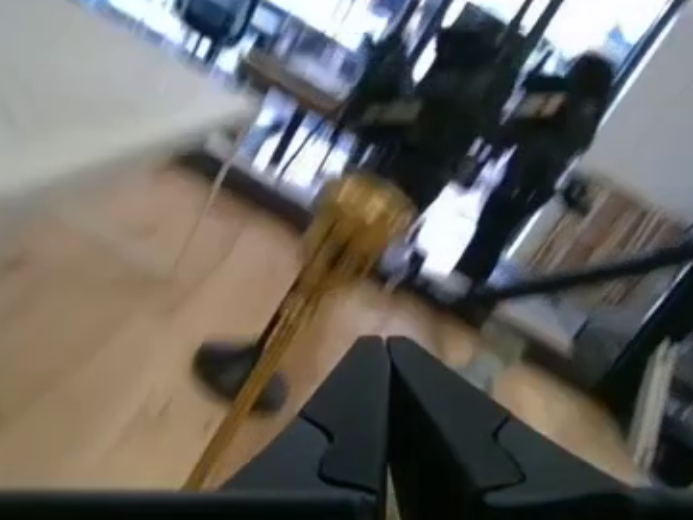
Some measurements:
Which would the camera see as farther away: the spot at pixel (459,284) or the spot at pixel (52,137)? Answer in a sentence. That's the spot at pixel (459,284).
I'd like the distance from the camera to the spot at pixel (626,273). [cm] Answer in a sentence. It's about 75.8 cm away.
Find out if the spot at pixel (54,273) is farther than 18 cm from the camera yes
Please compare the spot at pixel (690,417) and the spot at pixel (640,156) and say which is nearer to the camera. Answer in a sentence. The spot at pixel (690,417) is closer.
